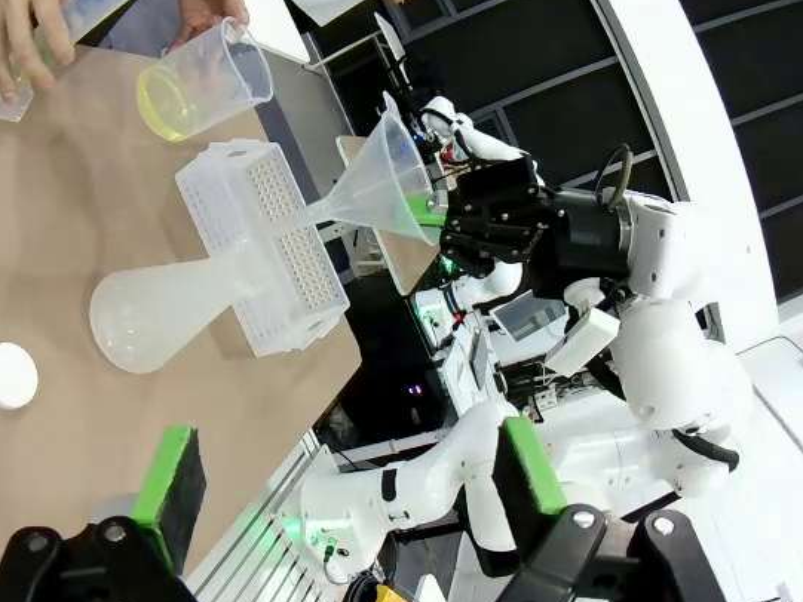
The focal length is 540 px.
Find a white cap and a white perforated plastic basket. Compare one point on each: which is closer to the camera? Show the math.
White cap: pixel (8, 377), depth ~ 35.5 cm
White perforated plastic basket: pixel (239, 189), depth ~ 68.1 cm
Compare the depths: 35.5 < 68.1
Closer to the camera: white cap
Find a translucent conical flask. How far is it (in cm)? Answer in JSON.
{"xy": [147, 310], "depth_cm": 46.8}
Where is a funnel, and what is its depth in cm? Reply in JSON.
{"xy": [385, 181], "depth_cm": 37.2}
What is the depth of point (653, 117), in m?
3.79
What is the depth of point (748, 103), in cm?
338.0
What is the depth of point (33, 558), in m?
0.08
